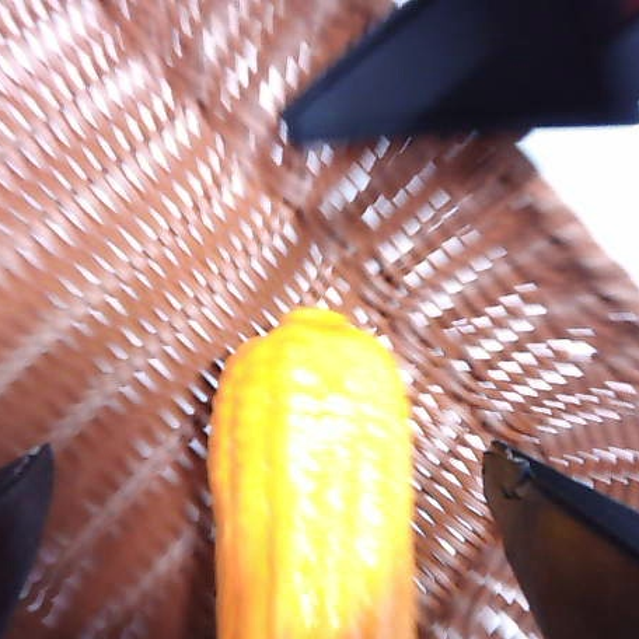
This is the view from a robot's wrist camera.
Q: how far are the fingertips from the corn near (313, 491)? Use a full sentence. The corn near (313, 491) lies roughly 0.014 metres from the fingertips.
